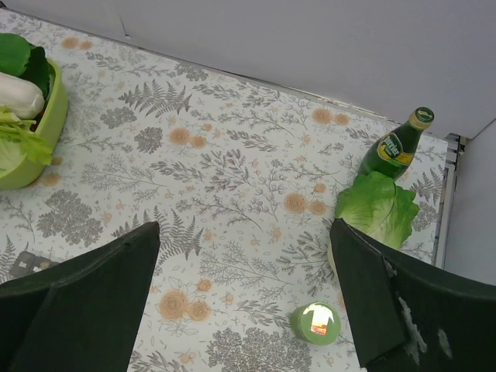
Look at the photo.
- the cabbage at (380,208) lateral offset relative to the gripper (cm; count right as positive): +19.0
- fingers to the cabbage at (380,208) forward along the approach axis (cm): 17.9
